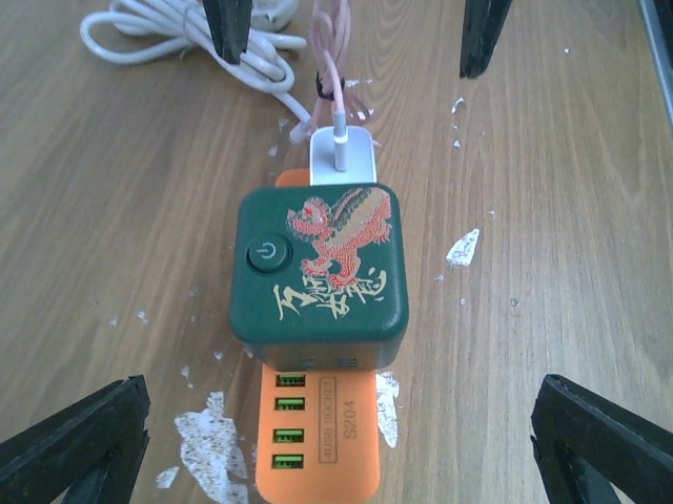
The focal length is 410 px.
**Picture the gripper moving 100 millimetres forward the way it points: would its fingertips end up past the orange power strip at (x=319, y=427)?**
Yes

**Tell me if the white adapter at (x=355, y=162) is up or down from the orange power strip in this photo.**
Up

